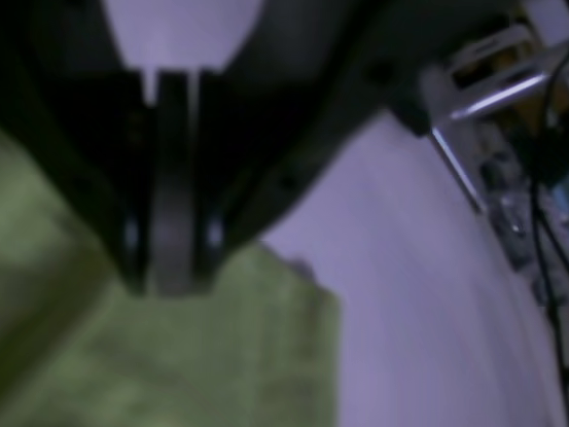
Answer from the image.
Query: Is distance camera to the surface at x=242, y=353 smaller than 140 mm?
Result: No.
Query: Is distance camera to the surface at x=219, y=280 smaller than 140 mm?
Result: No.
Query: Is distance camera to the surface at x=371, y=332 smaller than 200 mm?
Result: No.
Query: Is distance camera to the surface at x=296, y=274 smaller than 140 mm?
Result: No.
